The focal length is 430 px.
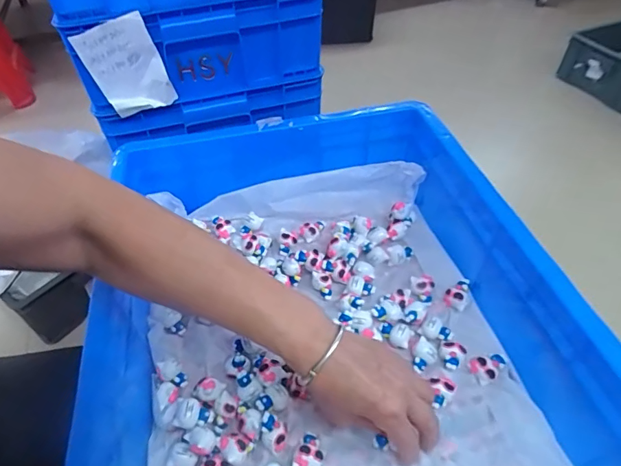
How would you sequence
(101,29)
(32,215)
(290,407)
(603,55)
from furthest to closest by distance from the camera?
(603,55), (101,29), (290,407), (32,215)

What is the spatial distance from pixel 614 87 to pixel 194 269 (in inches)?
69.26

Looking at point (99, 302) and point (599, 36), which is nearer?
point (99, 302)

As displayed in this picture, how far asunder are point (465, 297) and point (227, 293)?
28.2 centimetres

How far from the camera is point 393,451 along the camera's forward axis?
15.33 inches

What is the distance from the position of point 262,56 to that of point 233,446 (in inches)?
22.97

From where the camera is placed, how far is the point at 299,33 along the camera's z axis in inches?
27.57

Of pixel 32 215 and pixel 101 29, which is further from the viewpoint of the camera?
pixel 101 29

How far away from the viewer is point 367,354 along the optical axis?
35.4 centimetres

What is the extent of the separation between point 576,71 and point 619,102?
0.192 meters

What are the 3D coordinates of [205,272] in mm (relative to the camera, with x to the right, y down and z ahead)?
(-79, 30, 318)

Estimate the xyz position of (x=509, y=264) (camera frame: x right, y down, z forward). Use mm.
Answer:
(192, 31, 431)

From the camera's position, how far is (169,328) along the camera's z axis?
18.72 inches

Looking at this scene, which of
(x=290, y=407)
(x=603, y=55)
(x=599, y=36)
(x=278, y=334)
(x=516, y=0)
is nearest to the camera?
(x=278, y=334)

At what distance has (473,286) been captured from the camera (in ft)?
1.606

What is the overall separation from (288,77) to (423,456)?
1.984ft

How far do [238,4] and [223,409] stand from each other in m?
0.558

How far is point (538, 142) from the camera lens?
188.1 cm

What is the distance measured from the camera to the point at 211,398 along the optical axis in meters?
0.414

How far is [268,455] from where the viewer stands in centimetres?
38.7

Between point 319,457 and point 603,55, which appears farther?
point 603,55

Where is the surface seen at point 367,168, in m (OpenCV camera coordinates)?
(0.076, -0.086, 0.580)

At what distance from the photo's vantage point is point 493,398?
425 mm
